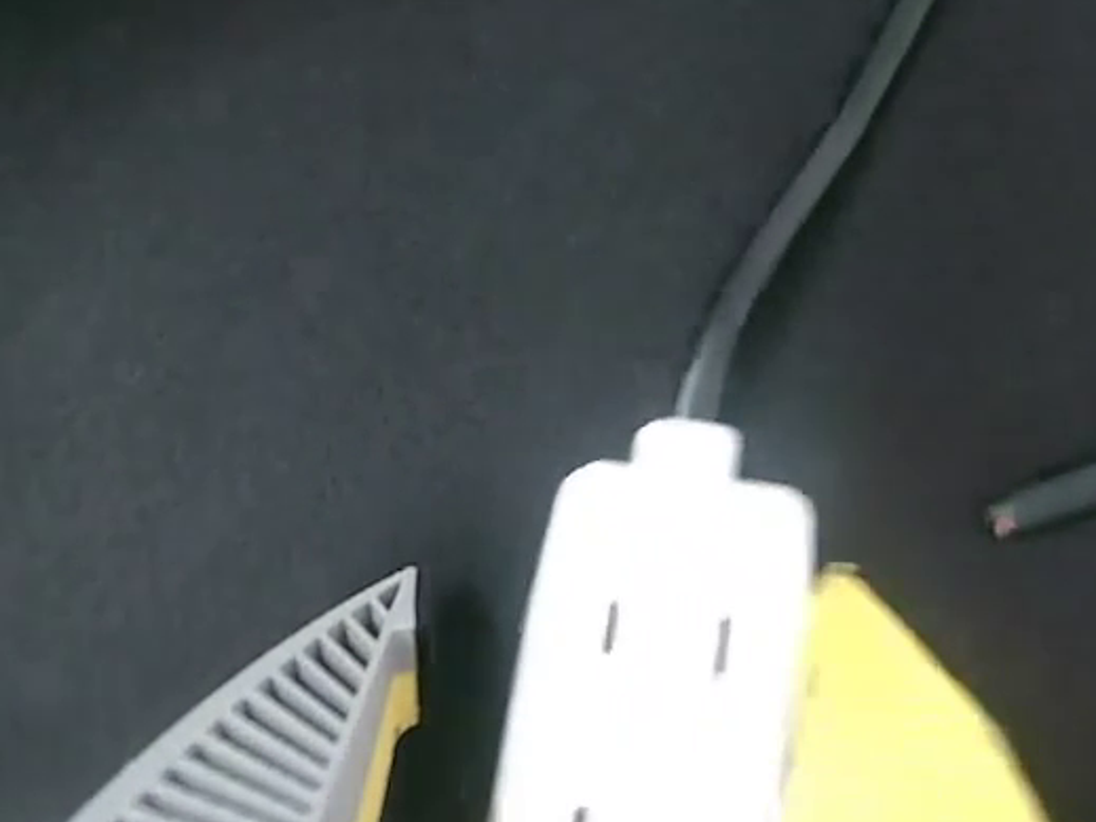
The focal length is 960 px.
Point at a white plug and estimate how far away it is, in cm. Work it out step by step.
Pixel: (647, 740)
Edge pixels: (519, 665), (792, 705)
Size in pixels = √((792 - 519)² + (705 - 665)²) = 276 px
Actual size ≈ 2.7 cm
Depth = focal length × actual size / size in pixels = 960 × 2.7 / 276 = 9.4 cm
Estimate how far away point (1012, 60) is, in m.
0.143
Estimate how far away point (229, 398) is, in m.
0.148
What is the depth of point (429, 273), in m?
0.149
